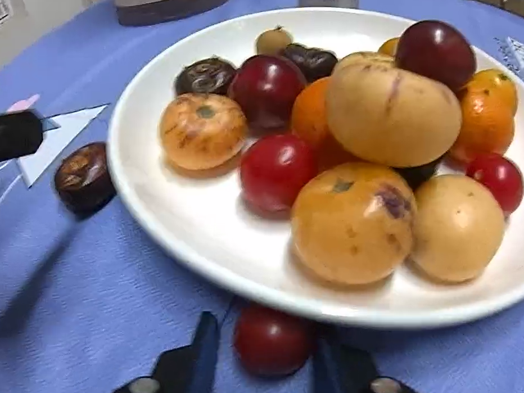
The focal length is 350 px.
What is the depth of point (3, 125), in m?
0.095
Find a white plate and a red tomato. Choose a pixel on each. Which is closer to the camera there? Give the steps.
White plate: at (179, 204), depth ~ 14.9 cm
Red tomato: at (274, 339), depth ~ 10.4 cm
Comparison: 10.4 < 14.9
Answer: red tomato
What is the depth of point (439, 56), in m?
0.121
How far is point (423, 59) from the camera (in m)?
0.125
